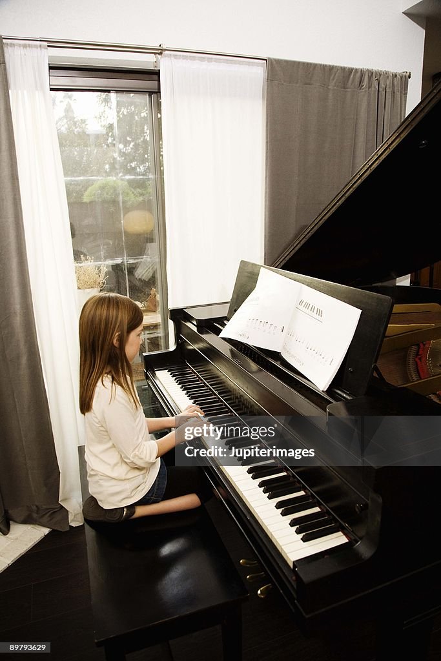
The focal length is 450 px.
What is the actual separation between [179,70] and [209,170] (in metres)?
0.52

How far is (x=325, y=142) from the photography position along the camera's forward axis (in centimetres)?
263

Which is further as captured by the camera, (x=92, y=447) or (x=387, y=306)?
(x=92, y=447)

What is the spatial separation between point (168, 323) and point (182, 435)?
1354mm

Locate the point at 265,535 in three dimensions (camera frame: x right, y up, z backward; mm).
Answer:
(113, -512, -1124)

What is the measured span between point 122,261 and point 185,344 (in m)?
0.84

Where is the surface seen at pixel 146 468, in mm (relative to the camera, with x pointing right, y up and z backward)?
(-258, -482, -1565)

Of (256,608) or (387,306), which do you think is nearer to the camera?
(387,306)

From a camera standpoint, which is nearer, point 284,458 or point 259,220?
point 284,458

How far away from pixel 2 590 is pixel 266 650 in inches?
47.1

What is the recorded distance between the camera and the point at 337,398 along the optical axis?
49.4 inches

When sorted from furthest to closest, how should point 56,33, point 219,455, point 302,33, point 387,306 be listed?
point 302,33, point 56,33, point 219,455, point 387,306

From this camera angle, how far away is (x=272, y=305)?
1.56 meters

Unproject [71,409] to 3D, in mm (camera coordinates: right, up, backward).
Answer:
(-825, -437, -2488)

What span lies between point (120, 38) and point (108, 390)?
187cm

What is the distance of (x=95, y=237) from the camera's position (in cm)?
263

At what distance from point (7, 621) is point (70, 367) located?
1.16 m

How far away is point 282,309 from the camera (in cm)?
150

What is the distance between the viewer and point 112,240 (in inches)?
105

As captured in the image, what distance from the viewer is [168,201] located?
247 cm

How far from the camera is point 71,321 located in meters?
2.41

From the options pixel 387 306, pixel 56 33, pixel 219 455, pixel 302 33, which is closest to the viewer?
pixel 387 306

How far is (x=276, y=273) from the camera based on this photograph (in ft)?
5.44
